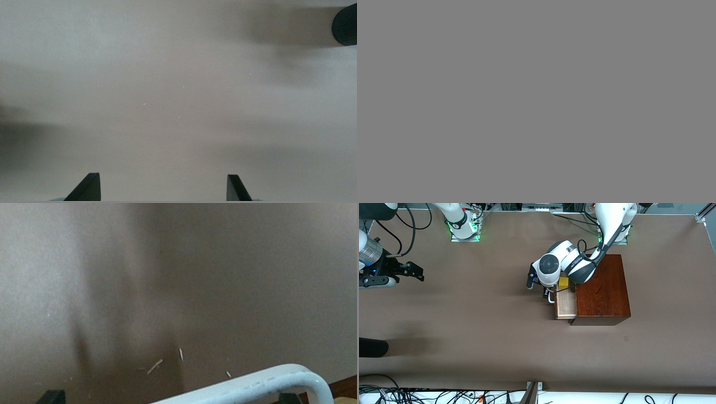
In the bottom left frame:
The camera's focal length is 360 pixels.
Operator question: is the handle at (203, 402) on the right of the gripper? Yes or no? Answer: yes
